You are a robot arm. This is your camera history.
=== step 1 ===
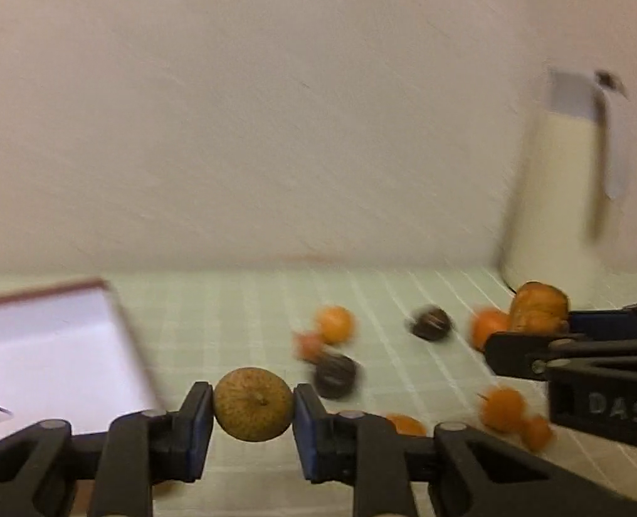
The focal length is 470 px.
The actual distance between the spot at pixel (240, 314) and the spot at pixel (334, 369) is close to 13 centimetres.
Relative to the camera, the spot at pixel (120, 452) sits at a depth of 8 centimetres.
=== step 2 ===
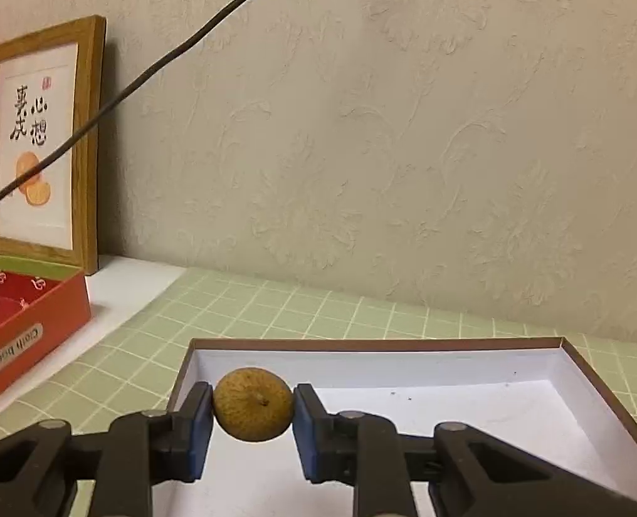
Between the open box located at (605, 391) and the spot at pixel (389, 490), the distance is 33 centimetres.
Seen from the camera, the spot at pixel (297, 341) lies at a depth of 37 centimetres.
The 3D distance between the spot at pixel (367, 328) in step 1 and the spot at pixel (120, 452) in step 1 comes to 36 centimetres.
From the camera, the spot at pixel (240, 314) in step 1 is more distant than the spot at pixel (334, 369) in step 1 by 10 centimetres.
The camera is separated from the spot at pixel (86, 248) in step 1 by 49 centimetres.
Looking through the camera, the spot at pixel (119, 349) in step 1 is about 35 centimetres away.
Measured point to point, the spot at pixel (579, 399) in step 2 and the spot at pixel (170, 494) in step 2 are 33 centimetres apart.
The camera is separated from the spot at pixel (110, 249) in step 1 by 49 centimetres.
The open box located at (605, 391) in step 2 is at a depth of 31 centimetres.
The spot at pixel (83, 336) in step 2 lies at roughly 43 centimetres from the camera.
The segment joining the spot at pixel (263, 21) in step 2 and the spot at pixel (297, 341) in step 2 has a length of 36 centimetres.
